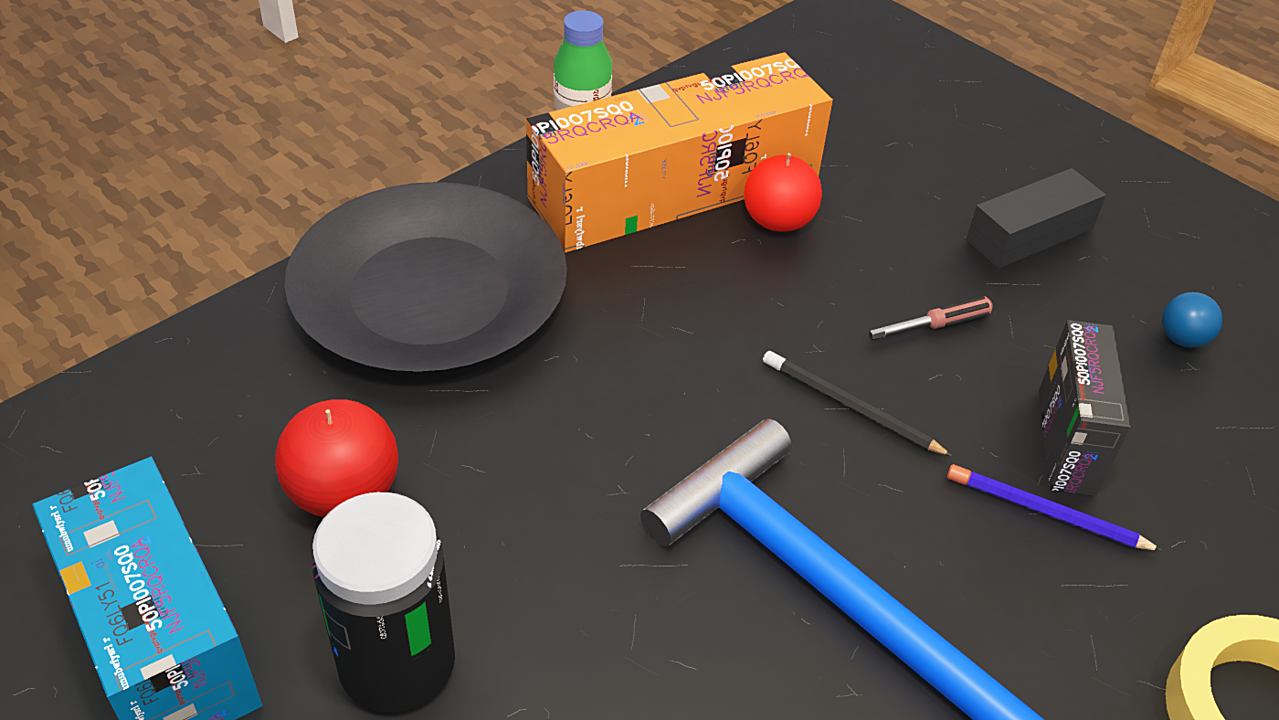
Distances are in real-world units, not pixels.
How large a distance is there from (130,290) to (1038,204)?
1.59 metres

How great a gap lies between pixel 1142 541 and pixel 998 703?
0.17 m

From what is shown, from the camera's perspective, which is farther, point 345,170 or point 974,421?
point 345,170

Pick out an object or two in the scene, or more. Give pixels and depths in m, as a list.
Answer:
- box (146, 600): 0.648 m

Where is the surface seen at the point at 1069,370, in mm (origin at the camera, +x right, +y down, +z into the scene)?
(276, 7, 810)

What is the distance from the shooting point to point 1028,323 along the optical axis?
3.041 ft

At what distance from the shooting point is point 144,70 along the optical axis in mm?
2499

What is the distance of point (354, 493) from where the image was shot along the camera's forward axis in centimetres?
74.3

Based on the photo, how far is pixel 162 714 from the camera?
645 mm

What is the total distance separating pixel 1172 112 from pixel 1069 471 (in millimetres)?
2015

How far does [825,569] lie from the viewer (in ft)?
2.43

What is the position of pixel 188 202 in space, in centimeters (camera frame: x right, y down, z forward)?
(-79.8, -27.9, 223.1)

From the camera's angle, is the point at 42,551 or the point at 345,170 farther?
the point at 345,170

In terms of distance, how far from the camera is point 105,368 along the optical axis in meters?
0.86

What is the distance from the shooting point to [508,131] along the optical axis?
241.7 centimetres

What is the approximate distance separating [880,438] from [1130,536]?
0.547 feet

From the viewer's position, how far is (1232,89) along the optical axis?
8.553 feet

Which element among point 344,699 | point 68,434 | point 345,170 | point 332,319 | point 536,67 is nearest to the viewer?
point 344,699
